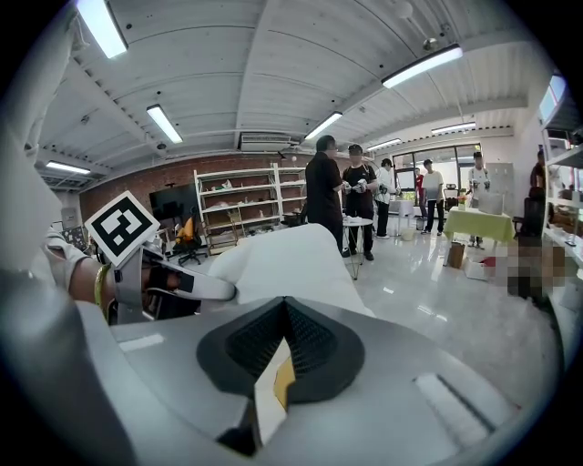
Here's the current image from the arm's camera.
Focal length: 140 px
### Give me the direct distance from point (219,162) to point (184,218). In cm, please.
Roughly 178 centimeters.

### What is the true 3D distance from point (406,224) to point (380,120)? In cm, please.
About 276 centimeters apart.

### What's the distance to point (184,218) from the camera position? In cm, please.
Around 291 centimeters.

